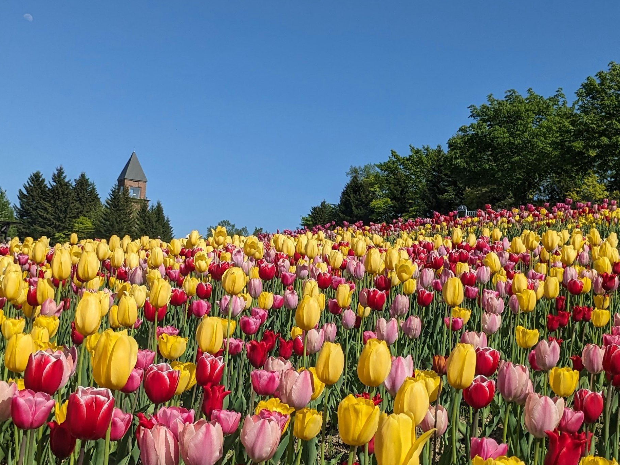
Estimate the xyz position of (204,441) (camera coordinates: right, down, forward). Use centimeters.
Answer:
(-29, 58, 200)

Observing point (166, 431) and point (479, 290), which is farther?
point (479, 290)

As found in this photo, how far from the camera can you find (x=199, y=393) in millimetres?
3560

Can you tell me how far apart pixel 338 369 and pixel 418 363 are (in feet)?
8.52

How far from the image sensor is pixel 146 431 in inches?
82.5

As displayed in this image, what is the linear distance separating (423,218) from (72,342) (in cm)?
1464

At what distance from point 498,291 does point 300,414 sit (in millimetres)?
3968

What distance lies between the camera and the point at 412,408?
7.10 feet

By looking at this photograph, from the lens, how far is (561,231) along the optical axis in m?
13.9

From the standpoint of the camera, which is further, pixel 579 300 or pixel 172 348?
pixel 579 300

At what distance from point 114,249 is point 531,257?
444cm

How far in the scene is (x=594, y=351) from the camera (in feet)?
11.5

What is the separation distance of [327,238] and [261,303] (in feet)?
20.0

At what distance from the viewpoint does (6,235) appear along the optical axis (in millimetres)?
52311

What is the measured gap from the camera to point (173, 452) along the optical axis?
2.07 metres

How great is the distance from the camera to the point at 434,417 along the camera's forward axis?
9.21 ft

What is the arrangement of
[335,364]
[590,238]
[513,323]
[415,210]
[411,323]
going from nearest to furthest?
[335,364] → [411,323] → [513,323] → [590,238] → [415,210]

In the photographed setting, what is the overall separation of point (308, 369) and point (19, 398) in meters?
1.04

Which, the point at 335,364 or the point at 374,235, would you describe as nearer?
the point at 335,364

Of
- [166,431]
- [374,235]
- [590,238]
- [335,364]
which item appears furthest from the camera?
[374,235]

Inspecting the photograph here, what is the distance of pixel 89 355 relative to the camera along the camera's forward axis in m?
4.22

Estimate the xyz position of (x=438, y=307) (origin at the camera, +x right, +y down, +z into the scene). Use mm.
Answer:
(1128, 668, 6414)

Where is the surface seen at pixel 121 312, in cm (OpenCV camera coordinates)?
(-98, 42, 377)
